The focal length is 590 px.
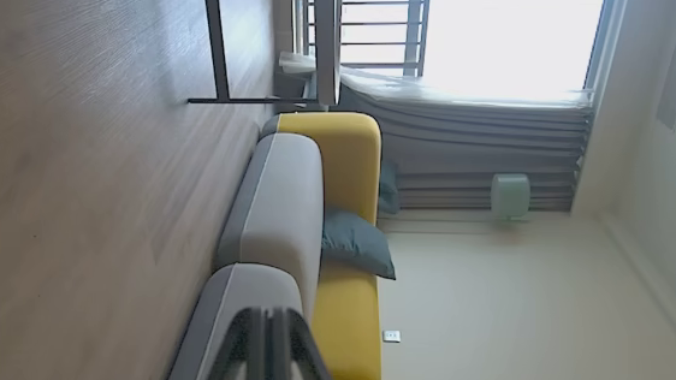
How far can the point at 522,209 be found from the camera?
4.09 meters

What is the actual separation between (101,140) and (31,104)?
25.8cm

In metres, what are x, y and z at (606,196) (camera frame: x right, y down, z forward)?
(1.812, 0.054, 4.165)

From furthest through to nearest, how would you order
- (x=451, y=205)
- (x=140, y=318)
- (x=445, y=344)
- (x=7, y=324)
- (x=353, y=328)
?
(x=451, y=205), (x=445, y=344), (x=353, y=328), (x=140, y=318), (x=7, y=324)

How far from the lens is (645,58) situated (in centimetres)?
372.2

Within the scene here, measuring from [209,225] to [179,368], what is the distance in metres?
0.62

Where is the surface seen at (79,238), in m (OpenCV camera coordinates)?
(-0.487, 0.090, 1.066)

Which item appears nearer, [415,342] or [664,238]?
[415,342]

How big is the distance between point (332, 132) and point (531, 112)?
4.993 feet

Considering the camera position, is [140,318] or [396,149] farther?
[396,149]

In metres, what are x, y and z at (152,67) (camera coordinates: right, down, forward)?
(-0.464, -0.303, 1.461)

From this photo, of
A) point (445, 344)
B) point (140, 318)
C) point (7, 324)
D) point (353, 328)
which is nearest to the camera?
point (7, 324)

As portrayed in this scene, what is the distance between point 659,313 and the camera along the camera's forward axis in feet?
11.03

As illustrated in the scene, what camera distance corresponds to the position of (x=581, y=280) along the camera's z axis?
142.53 inches

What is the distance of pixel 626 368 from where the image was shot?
295.1 cm

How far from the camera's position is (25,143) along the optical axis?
2.923ft

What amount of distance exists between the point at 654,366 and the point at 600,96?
1.69m

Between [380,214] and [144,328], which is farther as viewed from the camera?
[380,214]

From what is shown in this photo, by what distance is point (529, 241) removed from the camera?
13.137 feet

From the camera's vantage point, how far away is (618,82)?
3799 mm

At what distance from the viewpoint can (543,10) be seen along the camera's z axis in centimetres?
388.9

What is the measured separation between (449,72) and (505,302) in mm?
1589

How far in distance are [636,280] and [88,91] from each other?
3485mm
